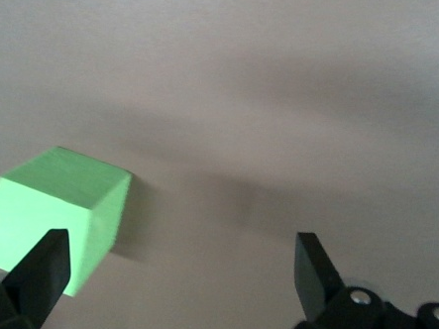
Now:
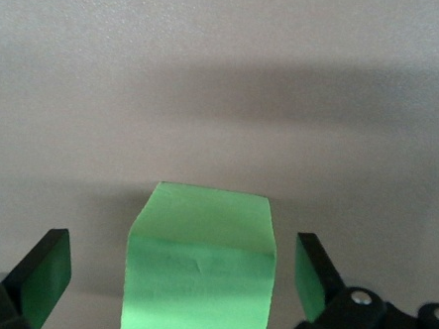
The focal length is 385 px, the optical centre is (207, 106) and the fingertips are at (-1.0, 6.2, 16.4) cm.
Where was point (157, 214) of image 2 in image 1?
[30, 168]
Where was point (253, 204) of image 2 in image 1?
[112, 176]
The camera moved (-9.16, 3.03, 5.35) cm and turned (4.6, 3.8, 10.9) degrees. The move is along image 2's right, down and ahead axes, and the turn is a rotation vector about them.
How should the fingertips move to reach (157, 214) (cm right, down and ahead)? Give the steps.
Same point in image 1: (30, 168)
Lens distortion: small
Without the rotation = (30, 168) rotated by (-4.6, -3.8, -10.9) degrees = (13, 240)
Disparity in x = 13 - 157 = -144 px
Pixels from centre = 13 - 207 = -194 px
Depth = (focal length × move right - pixels from centre × move ahead) / disparity = (385 × (-9.16) - (-194) × 5.35) / (-144) = (-3526.6 - (-1037.9)) / (-144) = -2488.7 / (-144) = 17.3 cm
Right of the camera = (x - centre x) × depth / focal length = (157 - 207) × 17.3 / 385 = -2.2 cm
Down from the camera = (y - centre y) × depth / focal length = (214 - 106) × 17.3 / 385 = 4.9 cm
From the fingertips = (right, down, depth) - fingertips = (-2.2, 4.9, 17.3) - (-1.0, 6.2, 16.4) = (-1.2, -1.3, 0.9) cm
Between the fingers? maybe
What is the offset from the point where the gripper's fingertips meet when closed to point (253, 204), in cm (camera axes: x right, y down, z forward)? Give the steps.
Same point in image 1: (112, 176)
Lens distortion: small
Without the rotation = (112, 176) rotated by (-4.6, -3.8, -10.9) degrees = (101, 230)
Disparity in x = 101 - 253 = -152 px
Pixels from centre = 101 - 207 = -106 px
Depth = (focal length × move right - pixels from centre × move ahead) / disparity = (385 × (-9.16) - (-106) × 5.35) / (-152) = (-3526.6 - (-567.1)) / (-152) = -2959.5 / (-152) = 19.5 cm
Right of the camera = (x - centre x) × depth / focal length = (253 - 207) × 19.5 / 385 = 2.3 cm
Down from the camera = (y - centre y) × depth / focal length = (204 - 106) × 19.5 / 385 = 5.0 cm
From the fingertips = (right, down, depth) - fingertips = (2.3, 5.0, 19.5) - (-1.0, 6.2, 16.4) = (3.3, -1.2, 3.1) cm
Between the fingers? no
